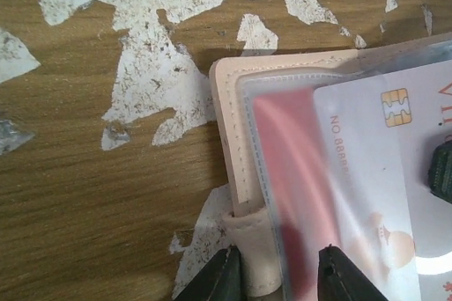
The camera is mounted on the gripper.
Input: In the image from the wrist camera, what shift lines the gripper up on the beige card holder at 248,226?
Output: left 0.8cm, then up 1.5cm
